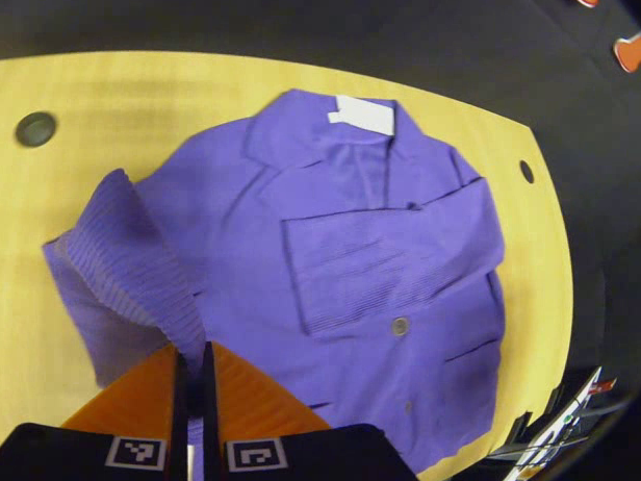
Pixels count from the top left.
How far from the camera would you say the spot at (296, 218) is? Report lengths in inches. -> Roughly 13.8 inches from the viewpoint.
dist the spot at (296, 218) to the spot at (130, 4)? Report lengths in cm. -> roughly 34.2 centimeters
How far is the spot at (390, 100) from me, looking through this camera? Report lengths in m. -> Approximately 0.472 meters.
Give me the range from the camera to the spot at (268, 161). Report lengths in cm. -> It's about 35.8 centimeters away.
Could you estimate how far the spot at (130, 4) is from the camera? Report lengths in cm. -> Roughly 24.3 centimeters.
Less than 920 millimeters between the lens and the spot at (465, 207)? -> yes
